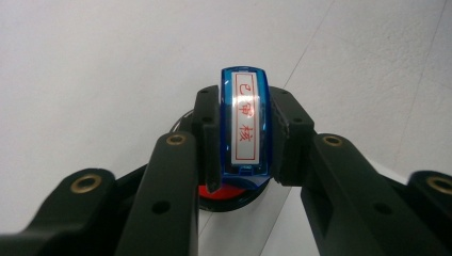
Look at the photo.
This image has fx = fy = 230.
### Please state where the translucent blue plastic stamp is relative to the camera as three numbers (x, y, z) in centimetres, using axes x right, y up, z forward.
(0.8, -0.7, 9.9)

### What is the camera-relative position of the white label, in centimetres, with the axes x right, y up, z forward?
(0.8, -0.1, 10.0)

